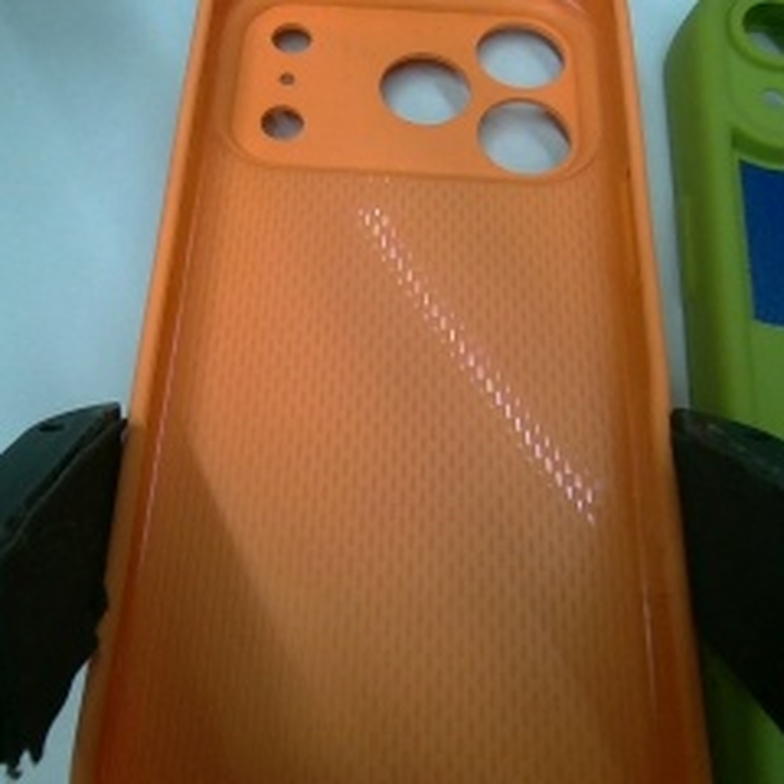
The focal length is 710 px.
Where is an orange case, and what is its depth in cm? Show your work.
Location: (400, 615)
Endpoints: (135, 392), (664, 392)
Size in the image = 664 − 135 = 529 px
Real size ≈ 6.5 cm
Depth = focal length × real size ÷ size in the image = 710 × 6.5 ÷ 529 = 8.7 cm
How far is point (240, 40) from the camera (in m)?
0.124
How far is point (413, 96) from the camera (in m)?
0.122
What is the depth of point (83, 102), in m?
0.138
